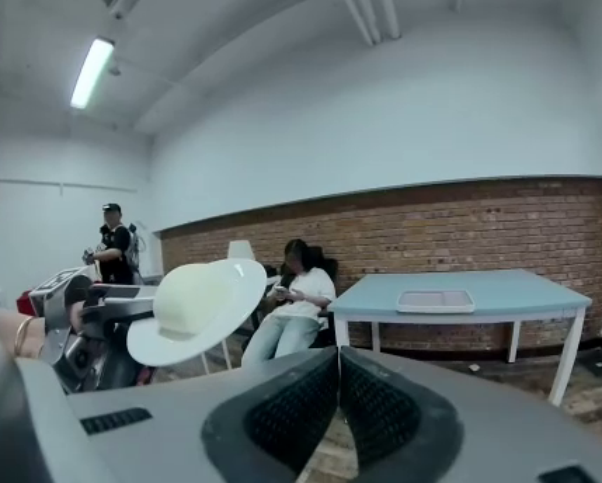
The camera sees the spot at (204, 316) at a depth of 18 cm.
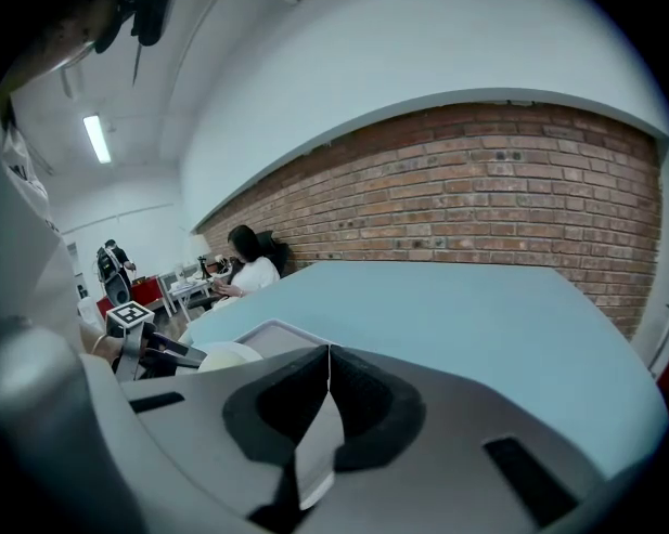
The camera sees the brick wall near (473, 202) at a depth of 52 cm.
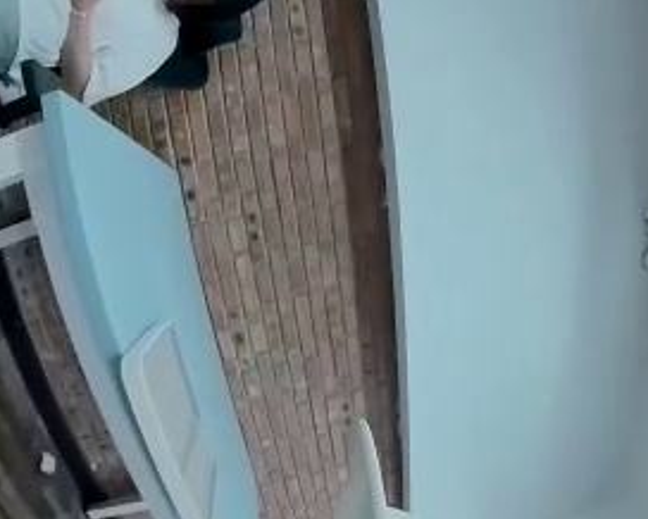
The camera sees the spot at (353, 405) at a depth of 142 cm.
